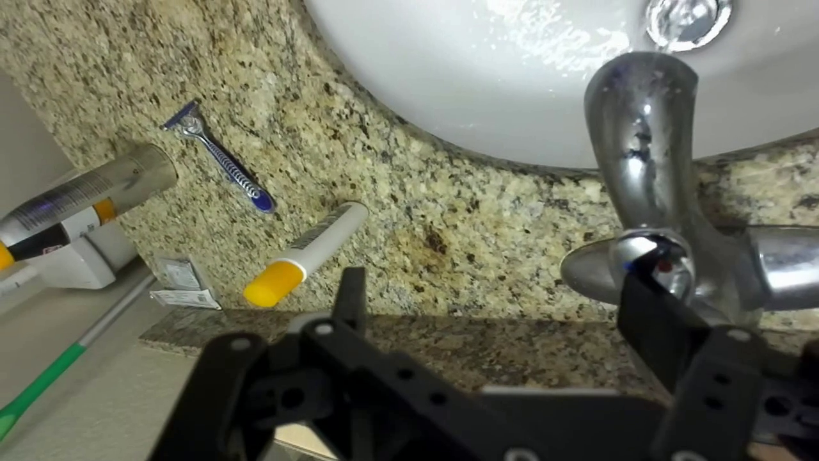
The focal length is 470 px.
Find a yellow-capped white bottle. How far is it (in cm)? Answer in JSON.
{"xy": [327, 243], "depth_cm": 35.0}
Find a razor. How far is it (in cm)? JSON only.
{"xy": [224, 159], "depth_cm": 44.8}
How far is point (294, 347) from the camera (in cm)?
11.4
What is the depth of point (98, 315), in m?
1.01
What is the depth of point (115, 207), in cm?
48.0
